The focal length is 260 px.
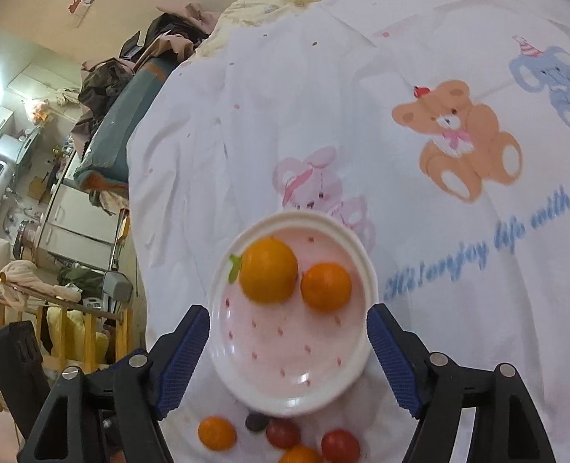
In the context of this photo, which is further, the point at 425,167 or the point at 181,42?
the point at 181,42

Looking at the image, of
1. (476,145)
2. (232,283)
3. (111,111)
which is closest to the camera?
(476,145)

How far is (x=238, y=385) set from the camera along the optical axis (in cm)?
22.5

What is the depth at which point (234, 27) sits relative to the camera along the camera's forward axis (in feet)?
1.79

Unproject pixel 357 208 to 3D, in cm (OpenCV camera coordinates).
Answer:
(6.7, -2.1, 23.2)

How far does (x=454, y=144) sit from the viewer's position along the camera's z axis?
0.18 meters

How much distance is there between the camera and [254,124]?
0.36 metres

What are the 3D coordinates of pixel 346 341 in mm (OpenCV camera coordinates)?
(51, 93, 201)

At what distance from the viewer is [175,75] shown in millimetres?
557

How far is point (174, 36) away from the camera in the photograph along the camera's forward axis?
62.0 centimetres

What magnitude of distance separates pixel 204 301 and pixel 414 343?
0.894 feet

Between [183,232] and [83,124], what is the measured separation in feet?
2.29

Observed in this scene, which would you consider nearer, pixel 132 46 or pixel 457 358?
pixel 457 358

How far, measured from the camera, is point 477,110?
17.5cm

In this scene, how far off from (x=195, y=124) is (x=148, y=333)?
413mm

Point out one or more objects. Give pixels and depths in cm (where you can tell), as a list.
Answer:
- white bedsheet [445, 255]: 16.5 cm
- bed [445, 222]: 17.2 cm
- blue elephant [559, 83]
- tan bear [462, 141]: 18.1 cm

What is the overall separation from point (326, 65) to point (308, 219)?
0.24 metres

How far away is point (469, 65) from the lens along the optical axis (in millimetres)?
184
